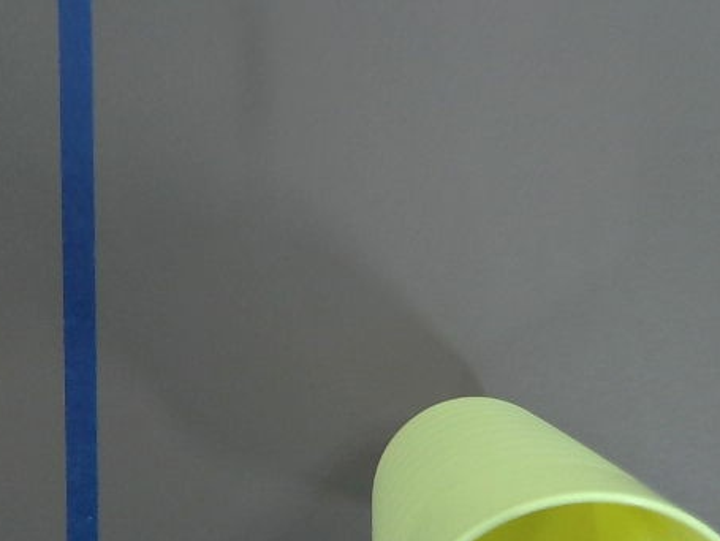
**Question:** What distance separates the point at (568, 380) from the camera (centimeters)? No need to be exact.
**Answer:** Around 24cm.

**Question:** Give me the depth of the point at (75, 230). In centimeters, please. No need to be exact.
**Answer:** I'd estimate 22cm.

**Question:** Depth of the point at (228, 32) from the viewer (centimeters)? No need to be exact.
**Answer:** 22cm, roughly.

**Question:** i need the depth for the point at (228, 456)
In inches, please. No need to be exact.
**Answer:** About 9in.

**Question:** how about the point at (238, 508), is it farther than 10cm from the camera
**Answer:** yes

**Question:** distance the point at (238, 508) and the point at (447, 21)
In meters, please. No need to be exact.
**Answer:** About 0.17m.

